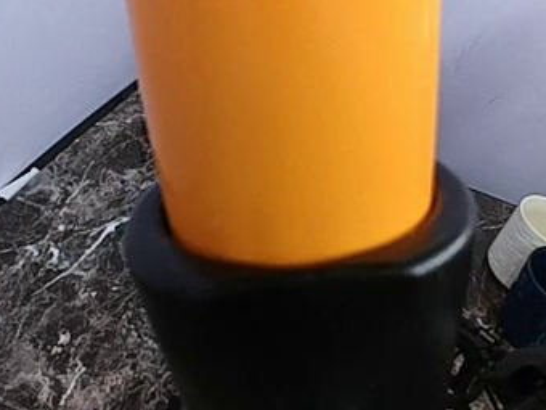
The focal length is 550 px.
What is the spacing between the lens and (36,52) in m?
0.60

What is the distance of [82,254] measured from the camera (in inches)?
21.24

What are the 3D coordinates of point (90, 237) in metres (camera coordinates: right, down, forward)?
(-0.192, 0.032, 0.560)

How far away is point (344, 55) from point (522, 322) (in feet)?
1.79

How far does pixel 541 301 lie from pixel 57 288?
1.542 feet

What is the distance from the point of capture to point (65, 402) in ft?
1.35

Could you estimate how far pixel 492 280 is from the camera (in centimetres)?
60.4

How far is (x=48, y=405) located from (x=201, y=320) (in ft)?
1.39

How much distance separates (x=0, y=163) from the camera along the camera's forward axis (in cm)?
60.1

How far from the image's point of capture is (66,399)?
1.358 feet

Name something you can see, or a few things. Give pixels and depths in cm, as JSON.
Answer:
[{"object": "orange microphone", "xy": [277, 50], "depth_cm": 4.4}]

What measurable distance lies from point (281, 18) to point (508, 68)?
2.473ft

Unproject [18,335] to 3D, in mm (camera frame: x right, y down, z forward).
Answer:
(-231, 112, 452)

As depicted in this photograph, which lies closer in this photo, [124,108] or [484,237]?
[484,237]

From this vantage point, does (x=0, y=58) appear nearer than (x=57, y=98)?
Yes

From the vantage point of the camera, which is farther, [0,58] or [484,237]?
[484,237]

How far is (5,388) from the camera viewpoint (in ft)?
1.35

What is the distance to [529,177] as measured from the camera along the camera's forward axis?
2.546ft
